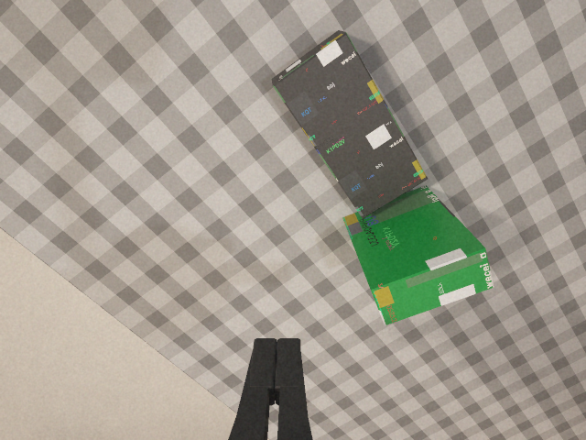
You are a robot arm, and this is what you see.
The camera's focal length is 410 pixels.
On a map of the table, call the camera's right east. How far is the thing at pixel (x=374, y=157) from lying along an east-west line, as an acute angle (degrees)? 56
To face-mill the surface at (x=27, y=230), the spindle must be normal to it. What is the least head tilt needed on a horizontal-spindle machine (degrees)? 90
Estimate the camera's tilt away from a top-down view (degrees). 27
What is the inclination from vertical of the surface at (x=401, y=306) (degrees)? 90
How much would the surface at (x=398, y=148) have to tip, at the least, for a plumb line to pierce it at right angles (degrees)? 0
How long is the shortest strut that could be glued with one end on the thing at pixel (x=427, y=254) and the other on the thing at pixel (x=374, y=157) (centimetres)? 0.7
